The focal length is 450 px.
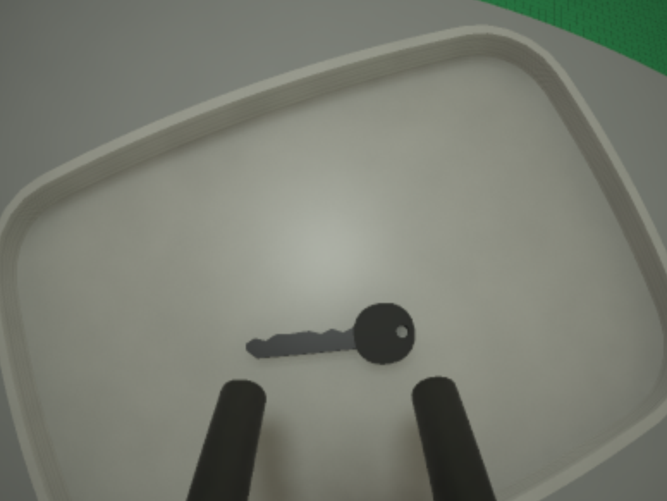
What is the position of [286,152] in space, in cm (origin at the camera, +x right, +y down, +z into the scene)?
(-1.7, -3.5, 15.9)

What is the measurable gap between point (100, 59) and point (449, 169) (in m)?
0.16

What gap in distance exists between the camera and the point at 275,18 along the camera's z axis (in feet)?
0.60

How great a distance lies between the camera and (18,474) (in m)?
0.13

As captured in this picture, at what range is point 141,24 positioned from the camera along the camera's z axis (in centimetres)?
18.4

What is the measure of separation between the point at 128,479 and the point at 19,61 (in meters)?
0.21

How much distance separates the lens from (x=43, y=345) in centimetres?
14.0

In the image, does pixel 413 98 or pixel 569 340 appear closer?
pixel 569 340

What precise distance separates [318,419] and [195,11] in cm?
18.3

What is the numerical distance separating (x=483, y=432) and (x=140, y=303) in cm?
12.3

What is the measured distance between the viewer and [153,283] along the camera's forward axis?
147 mm

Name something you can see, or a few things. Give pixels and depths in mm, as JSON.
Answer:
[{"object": "tray", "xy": [310, 240], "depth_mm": 150}, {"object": "key", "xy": [363, 338], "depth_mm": 137}]

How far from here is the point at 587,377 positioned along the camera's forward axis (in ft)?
0.45

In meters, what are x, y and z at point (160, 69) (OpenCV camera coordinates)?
(-0.075, -0.078, 0.175)

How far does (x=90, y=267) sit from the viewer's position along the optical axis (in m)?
0.15

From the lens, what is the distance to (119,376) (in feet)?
0.45

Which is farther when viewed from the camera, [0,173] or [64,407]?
[0,173]
